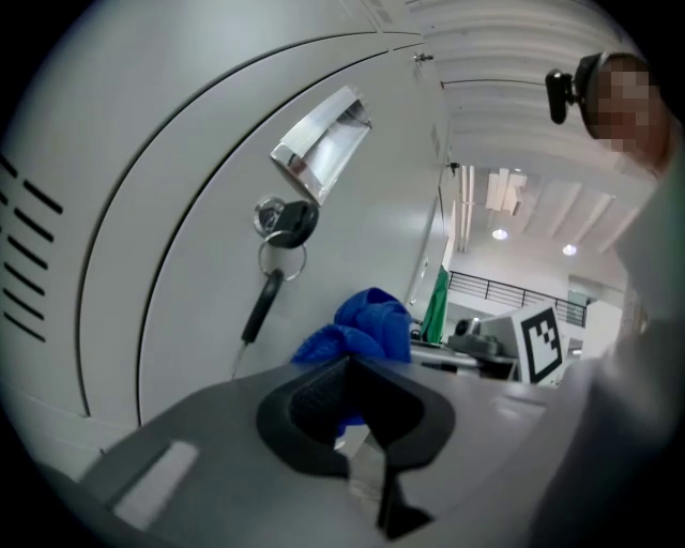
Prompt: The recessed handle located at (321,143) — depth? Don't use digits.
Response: nine centimetres

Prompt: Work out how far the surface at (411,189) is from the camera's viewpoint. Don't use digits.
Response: twenty centimetres

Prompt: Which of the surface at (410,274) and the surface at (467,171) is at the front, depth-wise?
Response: the surface at (410,274)

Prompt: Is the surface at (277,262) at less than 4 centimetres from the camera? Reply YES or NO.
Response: NO

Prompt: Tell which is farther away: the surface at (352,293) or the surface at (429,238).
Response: the surface at (429,238)

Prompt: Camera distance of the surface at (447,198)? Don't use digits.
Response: forty-three centimetres

